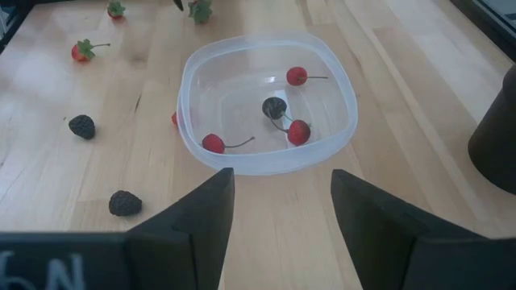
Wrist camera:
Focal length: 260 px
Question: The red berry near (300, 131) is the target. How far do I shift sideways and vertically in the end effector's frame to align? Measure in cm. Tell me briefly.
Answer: You'd move 3.1 centimeters right and 2.5 centimeters down.

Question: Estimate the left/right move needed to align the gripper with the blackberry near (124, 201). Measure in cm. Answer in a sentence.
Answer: For the fingers to line up with the blackberry near (124, 201), the hand should shift 12.9 centimeters left.

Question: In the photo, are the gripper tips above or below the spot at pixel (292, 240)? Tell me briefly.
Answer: In the photo, the gripper tips are above the spot at pixel (292, 240).

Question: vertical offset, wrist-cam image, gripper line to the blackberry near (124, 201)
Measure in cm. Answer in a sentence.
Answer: Seen from the wrist camera, the blackberry near (124, 201) sits off the gripper axis vertically, at 7.3 centimeters down.

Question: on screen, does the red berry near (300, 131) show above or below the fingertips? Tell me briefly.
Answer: In the camera image, the red berry near (300, 131) is above the fingertips.

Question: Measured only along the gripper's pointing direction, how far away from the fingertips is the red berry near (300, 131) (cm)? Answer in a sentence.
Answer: The forward offset of the red berry near (300, 131) from the gripper's fingertips along the gripper's pointing direction is 15.6 centimeters.

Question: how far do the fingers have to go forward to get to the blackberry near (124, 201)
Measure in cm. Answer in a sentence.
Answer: The along-axis distance from the fingertips to the blackberry near (124, 201) works out to 10.3 centimeters.

